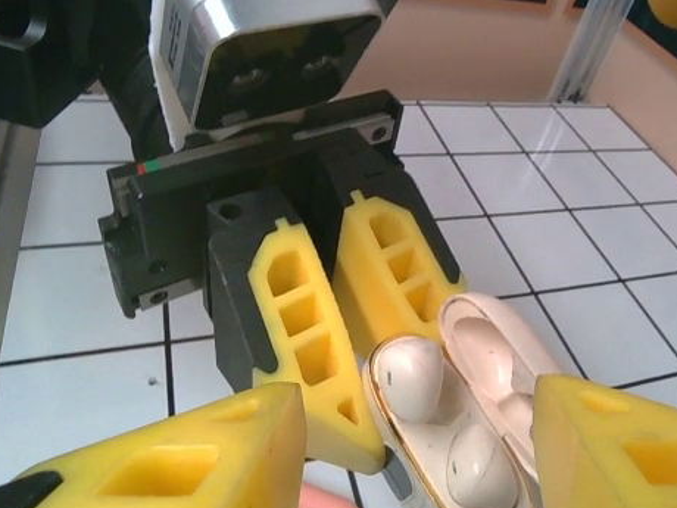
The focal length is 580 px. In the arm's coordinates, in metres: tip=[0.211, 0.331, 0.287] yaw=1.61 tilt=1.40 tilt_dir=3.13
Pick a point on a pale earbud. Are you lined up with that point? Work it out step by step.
Pale earbud: pixel (481, 476)
Spot straight below the gripper: below the image
Gap right in the image ≈ 0.022 m
Gap up in the image ≈ 0.008 m
Image right, in the arm's axes = (cos(yaw), sin(yaw)) = (cos(1.61), sin(1.61)) = (-0.039, 0.999)
Image up, in the arm's axes = (-sin(yaw), cos(yaw)) = (-0.999, -0.039)
Move = gap right × image right + gap up × image up = 0.022 × (-0.039, 0.999) + 0.008 × (-0.999, -0.039) = (-0.009, 0.022) m
New position = tip + move = (0.211, 0.331) + (-0.009, 0.022) = (0.202, 0.353) m
Length of the move = √((-0.009)² + 0.022²) = 0.024 m
Lined up (within 0.02 m)? 0.024 ≥ 0.02, so no
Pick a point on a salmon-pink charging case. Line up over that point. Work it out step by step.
Salmon-pink charging case: pixel (495, 357)
Spot straight below the gripper: below the image
Gap right in the image ≈ 0.030 m
Gap up in the image ≈ 0.039 m
Image right, in the arm's axes = (cos(yaw), sin(yaw)) = (cos(1.61), sin(1.61)) = (-0.039, 0.999)
Image up, in the arm's axes = (-sin(yaw), cos(yaw)) = (-0.999, -0.039)
Move = gap right × image right + gap up × image up = 0.030 × (-0.039, 0.999) + 0.039 × (-0.999, -0.039) = (-0.040, 0.028) m
New position = tip + move = (0.211, 0.331) + (-0.040, 0.028) = (0.171, 0.359) m
Length of the move = √((-0.040)² + 0.028²) = 0.049 m
Lined up already (within 0.02 m)? 0.049 ≥ 0.02, so no
